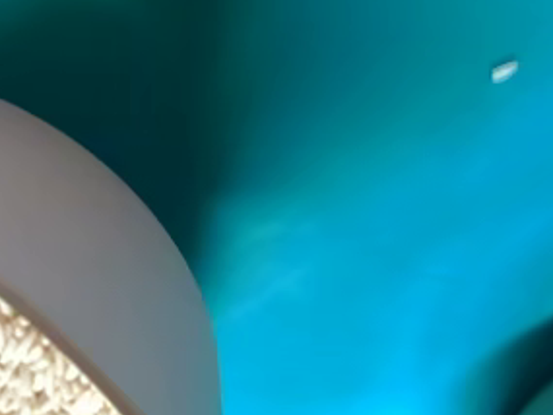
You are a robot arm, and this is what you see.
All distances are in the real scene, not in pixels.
measured distance the point at column 522, row 144 to the point at column 505, row 286: 3.2 centimetres
measured depth of the point at column 189, row 173: 12.2 centimetres
camera depth of the point at column 505, row 286: 13.6 centimetres
